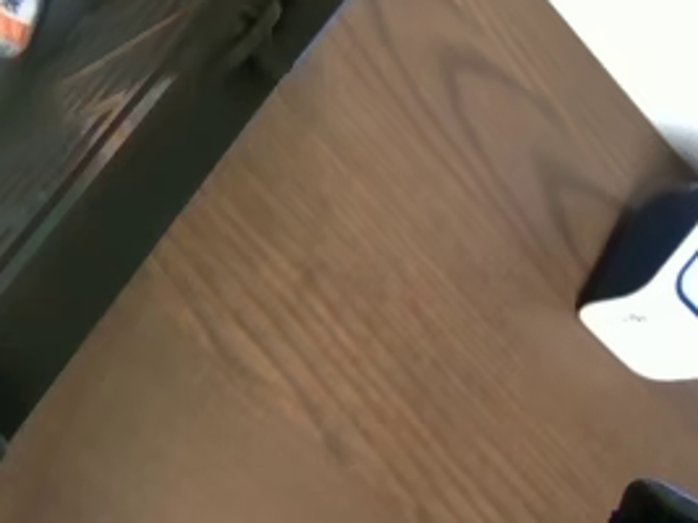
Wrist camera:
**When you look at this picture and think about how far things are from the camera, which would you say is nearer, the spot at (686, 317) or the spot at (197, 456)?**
spot at (197, 456)

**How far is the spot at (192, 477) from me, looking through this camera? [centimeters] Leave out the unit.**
45.6

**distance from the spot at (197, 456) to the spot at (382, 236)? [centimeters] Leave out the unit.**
17.7

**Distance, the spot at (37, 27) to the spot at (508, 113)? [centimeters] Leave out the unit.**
33.6

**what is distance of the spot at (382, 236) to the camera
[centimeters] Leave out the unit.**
53.7

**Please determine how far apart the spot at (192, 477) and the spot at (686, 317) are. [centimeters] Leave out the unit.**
33.4

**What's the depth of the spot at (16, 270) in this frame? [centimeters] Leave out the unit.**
15.3

